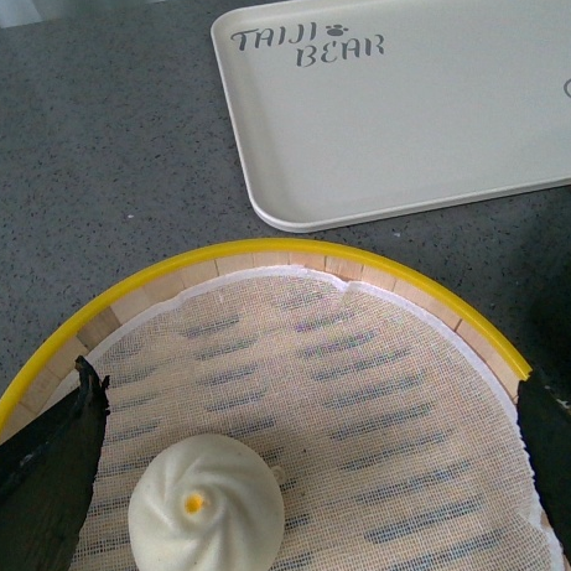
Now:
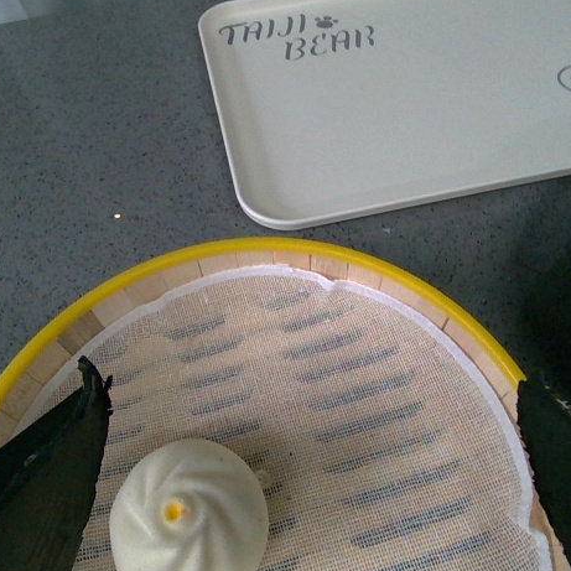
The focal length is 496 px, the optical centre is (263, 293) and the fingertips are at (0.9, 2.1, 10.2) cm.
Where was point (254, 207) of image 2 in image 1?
[266, 210]
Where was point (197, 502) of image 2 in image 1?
[217, 495]
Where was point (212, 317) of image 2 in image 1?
[227, 316]
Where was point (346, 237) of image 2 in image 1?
[356, 240]
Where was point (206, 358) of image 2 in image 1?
[221, 356]
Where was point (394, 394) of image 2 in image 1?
[406, 394]
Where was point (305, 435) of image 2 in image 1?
[319, 432]
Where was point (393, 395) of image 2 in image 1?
[405, 395]
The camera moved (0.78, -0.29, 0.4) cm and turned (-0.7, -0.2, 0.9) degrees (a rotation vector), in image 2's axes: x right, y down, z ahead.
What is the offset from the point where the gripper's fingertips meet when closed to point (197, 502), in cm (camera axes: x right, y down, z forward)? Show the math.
Match in image 1: (217, 495)
Lens distortion: small
With the camera's turn undone = (217, 495) rotated by (0.7, 0.2, -0.9) degrees = (222, 489)
Parallax in x = 222 − 197 = 25 px
Pixels from centre = 222 − 263 = -41 px
Depth = (focal length × move right − pixels from centre × move ahead) ÷ parallax = (496 × 0.78 − (-41) × 0.4) ÷ 25 = (386.88 − (-16.4)) ÷ 25 = 403.28 ÷ 25 = 16.1 cm
Right of the camera = (x − centre x) × depth ÷ focal length = (197 − 263) × 16.1 ÷ 496 = -2.1 cm
Down from the camera = (y − centre y) × depth ÷ focal length = (502 − 293) × 16.1 ÷ 496 = 6.8 cm
Offset = (right, down, depth) − fingertips = (-2.1, 6.8, 16.1) − (0.9, 2.1, 10.2) = (-3.0, 4.7, 5.9) cm
Would closing now pinch that exact spot? no
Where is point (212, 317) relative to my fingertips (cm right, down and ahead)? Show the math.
Match in image 1: (227, 316)
Lens distortion: small
With the camera's turn undone = (227, 316) rotated by (0.7, 0.2, -0.9) degrees = (229, 310)
Parallax in x = 229 − 212 = 17 px
Pixels from centre = 229 − 263 = -34 px
Depth = (focal length × move right − pixels from centre × move ahead) ÷ parallax = (496 × 0.78 − (-34) × 0.4) ÷ 17 = (386.88 − (-13.6)) ÷ 17 = 400.48 ÷ 17 = 23.6 cm
Right of the camera = (x − centre x) × depth ÷ focal length = (212 − 263) × 23.6 ÷ 496 = -2.4 cm
Down from the camera = (y − centre y) × depth ÷ focal length = (317 − 293) × 23.6 ÷ 496 = 1.1 cm
Offset = (right, down, depth) − fingertips = (-2.4, 1.1, 23.6) − (0.9, 2.1, 10.2) = (-3.3, -1.0, 13.4) cm
Would closing now pinch that exact spot? no
